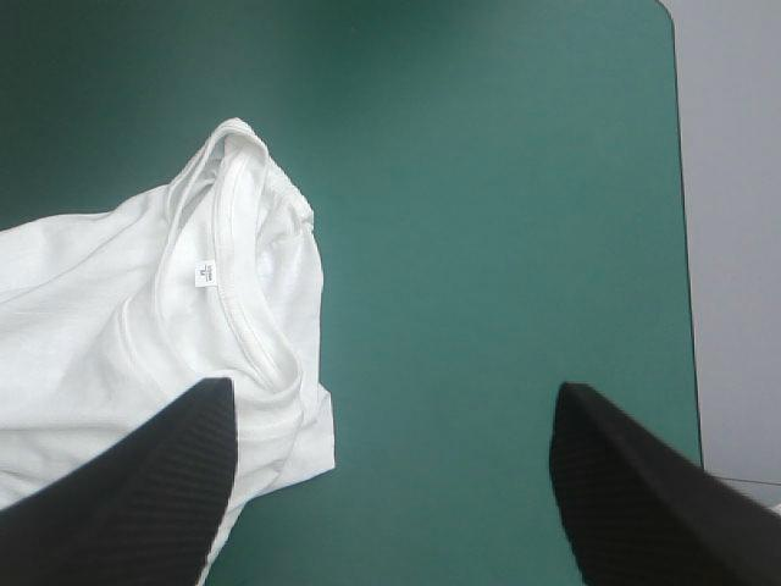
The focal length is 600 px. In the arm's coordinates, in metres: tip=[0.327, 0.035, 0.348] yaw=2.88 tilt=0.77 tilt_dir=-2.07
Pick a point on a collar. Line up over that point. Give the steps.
Collar: at (245, 294)
Going straight down, the gripper lands at: (287, 476)
Gap right in the picture ≈ -0.035 m
Gap up in the picture ≈ 0.105 m
Picture right, in the arm's axes = (cos(yaw), sin(yaw)) = (cos(2.88), sin(2.88)) = (-0.966, 0.259)
Picture up, in the arm's axes = (-sin(yaw), cos(yaw)) = (-0.259, -0.966)
Move = gap right * picture right + gap up * picture up = -0.035 * (-0.966, 0.259) + 0.105 * (-0.259, -0.966) = (0.007, -0.110) m
Goal = tip + move = (0.327, 0.035) + (0.007, -0.110) = (0.334, -0.075) m
Distance to move = sqrt(0.007^2 + (-0.110)^2) = 0.110 m
Lined up before the move (within 0.02 m)? 0.110 >= 0.02, so no
